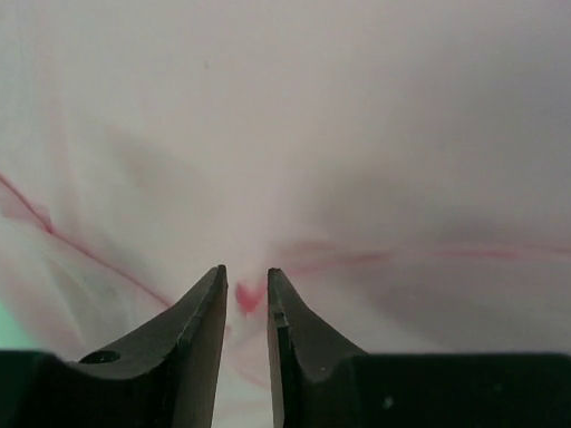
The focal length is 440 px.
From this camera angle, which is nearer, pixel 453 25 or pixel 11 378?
pixel 11 378

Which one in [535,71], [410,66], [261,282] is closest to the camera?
[535,71]

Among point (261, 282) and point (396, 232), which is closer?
point (396, 232)

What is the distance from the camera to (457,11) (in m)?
0.148

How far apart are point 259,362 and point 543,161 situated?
5.82 inches

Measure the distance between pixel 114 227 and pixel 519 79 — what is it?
230mm

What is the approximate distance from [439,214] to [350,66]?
6.6 centimetres

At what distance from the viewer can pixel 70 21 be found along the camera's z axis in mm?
283

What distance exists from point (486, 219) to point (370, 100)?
0.060m

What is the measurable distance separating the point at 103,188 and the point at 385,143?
0.624 ft

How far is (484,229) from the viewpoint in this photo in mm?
148

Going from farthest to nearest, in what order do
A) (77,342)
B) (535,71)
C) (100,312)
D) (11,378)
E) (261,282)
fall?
(77,342) > (100,312) > (261,282) > (535,71) > (11,378)

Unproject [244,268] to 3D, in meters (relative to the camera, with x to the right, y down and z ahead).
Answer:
(-0.020, 0.026, 0.211)

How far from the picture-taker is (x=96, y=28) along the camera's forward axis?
10.50 inches

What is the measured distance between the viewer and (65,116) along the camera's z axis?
0.971ft

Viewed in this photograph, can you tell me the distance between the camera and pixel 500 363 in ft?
0.115

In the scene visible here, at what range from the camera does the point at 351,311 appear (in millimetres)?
179

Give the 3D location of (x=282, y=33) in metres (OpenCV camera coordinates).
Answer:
(-0.001, -0.077, 0.188)

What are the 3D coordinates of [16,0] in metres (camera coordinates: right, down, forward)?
(-0.205, -0.162, 0.325)

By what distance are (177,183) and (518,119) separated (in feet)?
0.531

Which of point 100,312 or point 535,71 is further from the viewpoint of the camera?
point 100,312

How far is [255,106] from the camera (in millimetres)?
200

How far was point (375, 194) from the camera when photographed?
17.0cm
